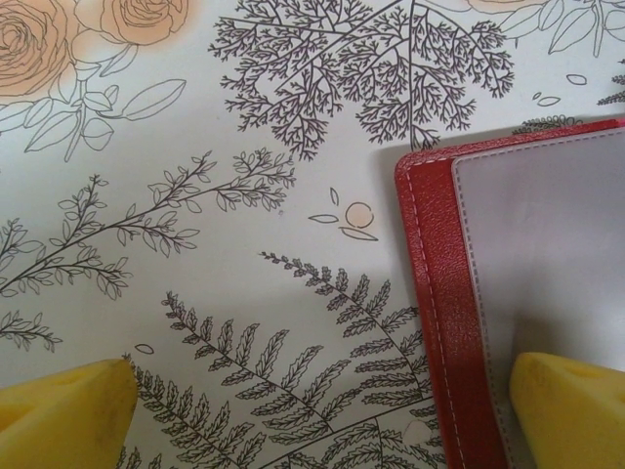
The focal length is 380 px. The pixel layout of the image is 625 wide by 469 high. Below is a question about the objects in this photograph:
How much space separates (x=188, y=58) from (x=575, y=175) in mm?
112

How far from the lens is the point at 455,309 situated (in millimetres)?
97

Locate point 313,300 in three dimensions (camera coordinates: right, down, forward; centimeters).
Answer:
(-0.1, 1.7, 10.2)

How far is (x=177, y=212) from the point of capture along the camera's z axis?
106 mm

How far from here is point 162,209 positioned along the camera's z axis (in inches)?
4.17

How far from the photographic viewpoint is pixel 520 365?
88 mm

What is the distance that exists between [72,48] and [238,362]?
105mm

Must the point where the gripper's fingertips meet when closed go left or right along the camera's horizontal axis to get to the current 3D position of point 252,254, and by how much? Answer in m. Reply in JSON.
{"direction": "left", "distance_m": 0.019}

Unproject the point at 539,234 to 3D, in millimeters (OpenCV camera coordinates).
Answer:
(58, 0, 98)

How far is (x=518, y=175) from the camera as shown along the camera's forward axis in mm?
99

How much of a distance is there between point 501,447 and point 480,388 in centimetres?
1.5

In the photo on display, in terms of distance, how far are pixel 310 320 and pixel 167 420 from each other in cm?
4.6

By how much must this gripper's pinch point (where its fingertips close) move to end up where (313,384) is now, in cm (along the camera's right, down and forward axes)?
(-0.2, 0.5, 0.6)

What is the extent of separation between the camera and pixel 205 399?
0.10 m

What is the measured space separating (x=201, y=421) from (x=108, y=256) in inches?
2.03

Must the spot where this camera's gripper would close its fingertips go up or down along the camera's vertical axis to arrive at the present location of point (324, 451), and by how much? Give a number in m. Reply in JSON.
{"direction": "down", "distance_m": 0.021}

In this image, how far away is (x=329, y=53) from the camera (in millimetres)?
109

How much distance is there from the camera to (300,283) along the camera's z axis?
0.10 meters

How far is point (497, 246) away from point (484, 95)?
0.141 ft

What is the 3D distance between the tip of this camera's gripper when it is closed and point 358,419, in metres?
0.02

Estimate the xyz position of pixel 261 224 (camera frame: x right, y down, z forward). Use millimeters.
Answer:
(-15, -3, 104)

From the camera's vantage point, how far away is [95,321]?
103mm
